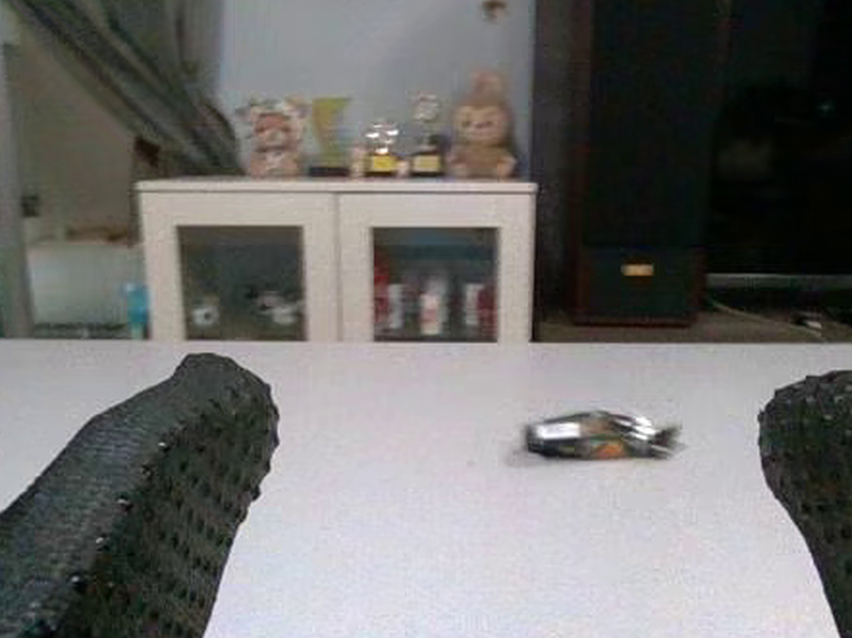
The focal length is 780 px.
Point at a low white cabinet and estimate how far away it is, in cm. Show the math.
Position in the image: (336, 257)
Endpoints: (145, 259), (534, 261)
Span in pixels = √((534 − 145)² + (261 − 259)²) = 389 px
True span ≈ 66.8 cm
Depth = focal length × true span ÷ span in pixels = 780 × 66.8 ÷ 389 = 133.9 cm
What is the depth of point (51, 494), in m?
0.068
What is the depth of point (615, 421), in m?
0.615
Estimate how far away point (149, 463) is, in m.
0.072
